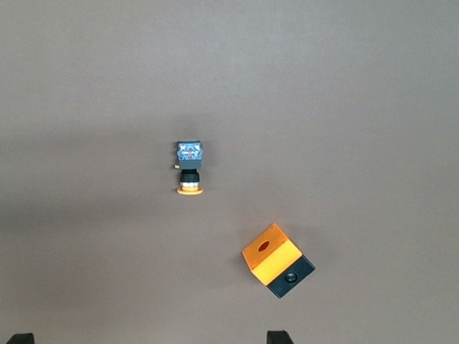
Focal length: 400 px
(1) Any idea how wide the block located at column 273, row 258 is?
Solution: Roughly 94 mm.
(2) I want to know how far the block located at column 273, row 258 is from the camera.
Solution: Roughly 565 mm from the viewpoint.
